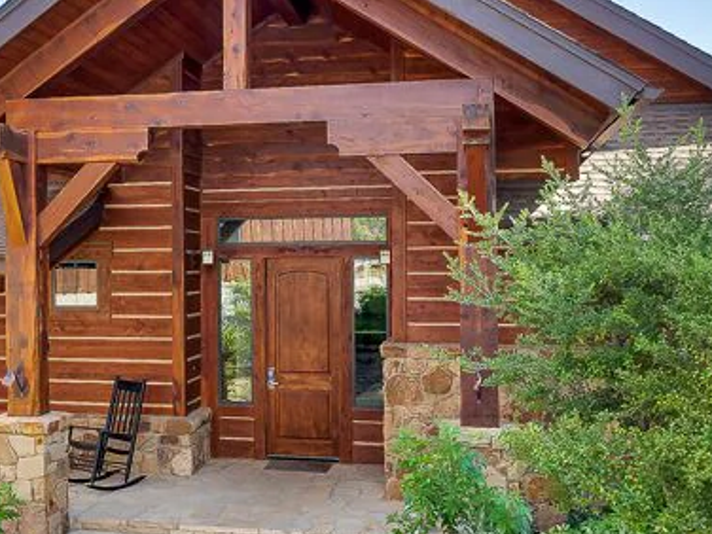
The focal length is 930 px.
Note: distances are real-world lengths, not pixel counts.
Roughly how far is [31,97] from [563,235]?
499 centimetres

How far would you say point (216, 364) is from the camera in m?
10.2

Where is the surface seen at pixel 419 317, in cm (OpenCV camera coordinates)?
(59, 51, 975)

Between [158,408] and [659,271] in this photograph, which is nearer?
[659,271]

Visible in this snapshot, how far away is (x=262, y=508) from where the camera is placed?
824 centimetres

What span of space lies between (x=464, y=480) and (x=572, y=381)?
2576mm

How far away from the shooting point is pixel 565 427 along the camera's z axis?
3902 mm

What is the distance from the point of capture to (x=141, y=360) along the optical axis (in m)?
10.0

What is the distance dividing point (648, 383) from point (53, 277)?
7.92m

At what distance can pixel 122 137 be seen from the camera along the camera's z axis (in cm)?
729

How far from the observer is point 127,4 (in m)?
7.22

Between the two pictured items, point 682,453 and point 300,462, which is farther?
point 300,462

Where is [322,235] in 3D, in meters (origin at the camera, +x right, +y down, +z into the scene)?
(-0.41, -0.34, 10.00)

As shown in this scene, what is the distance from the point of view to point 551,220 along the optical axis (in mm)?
4296

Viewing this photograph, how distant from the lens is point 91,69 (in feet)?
26.4

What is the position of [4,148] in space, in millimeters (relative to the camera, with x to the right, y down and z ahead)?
(-2835, -953, 7107)

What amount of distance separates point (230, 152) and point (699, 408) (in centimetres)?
721

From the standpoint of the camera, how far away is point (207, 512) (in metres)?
8.10

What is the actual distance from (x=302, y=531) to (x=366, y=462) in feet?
8.45

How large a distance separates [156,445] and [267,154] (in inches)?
131
